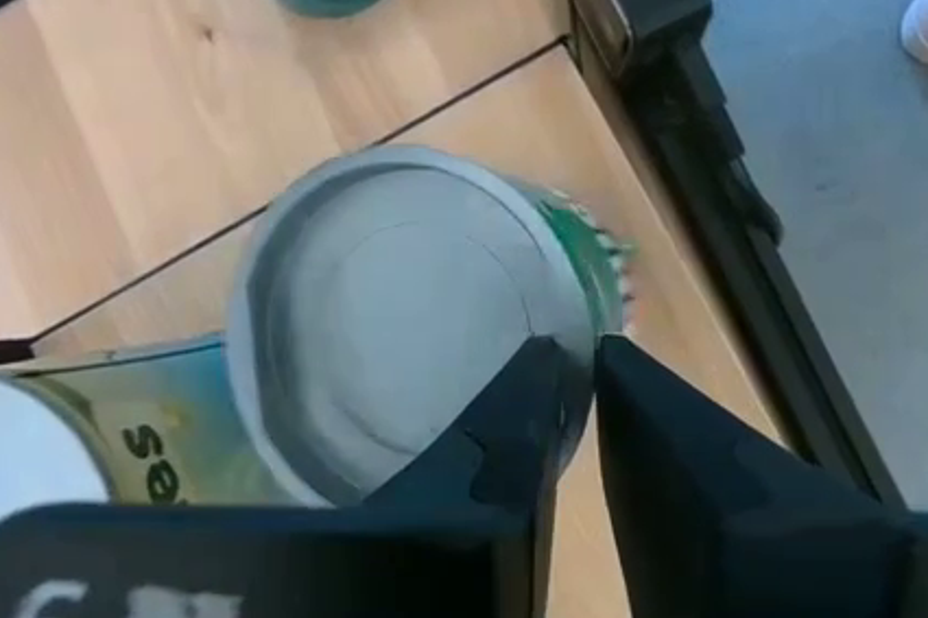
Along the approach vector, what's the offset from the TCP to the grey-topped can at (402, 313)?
Moving straight along its axis, the tool tip reaches the level of the grey-topped can at (402, 313) after 1.0 cm.
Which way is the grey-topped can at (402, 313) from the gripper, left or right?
Compared with the jaws, the grey-topped can at (402, 313) is off to the left.
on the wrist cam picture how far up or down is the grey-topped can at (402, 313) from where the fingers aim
Relative to where the jaws point in the wrist view, the grey-topped can at (402, 313) is 0.4 cm up.
